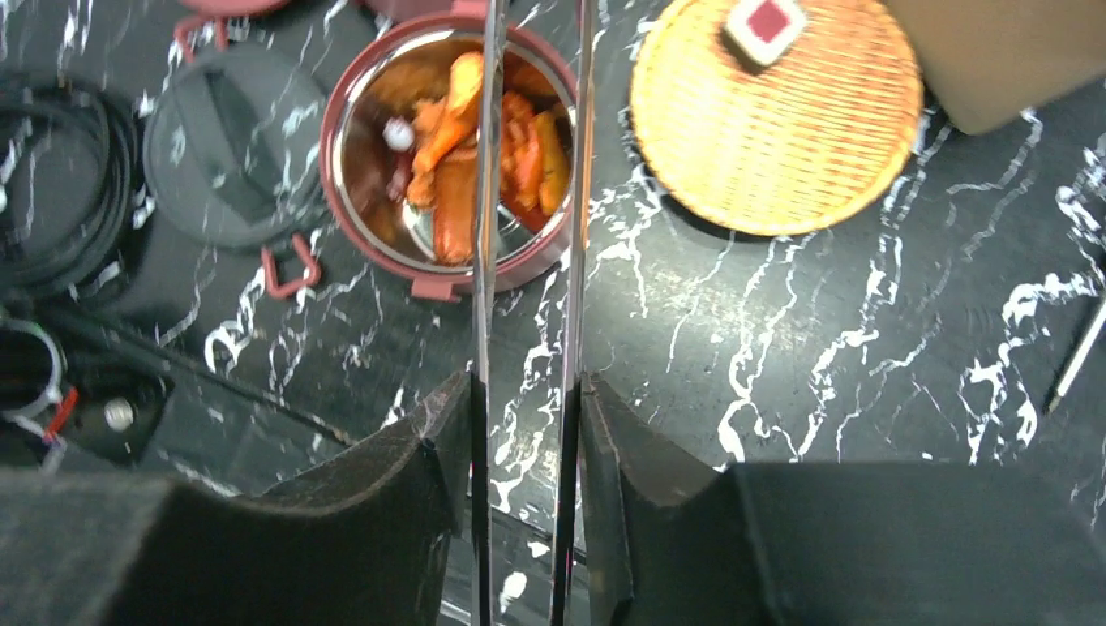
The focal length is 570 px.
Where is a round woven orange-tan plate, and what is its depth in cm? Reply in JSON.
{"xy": [777, 144], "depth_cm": 36.6}
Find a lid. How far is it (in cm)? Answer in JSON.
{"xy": [232, 131], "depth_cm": 40.5}
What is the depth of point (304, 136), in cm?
40.2
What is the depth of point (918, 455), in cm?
35.8
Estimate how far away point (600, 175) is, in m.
0.383
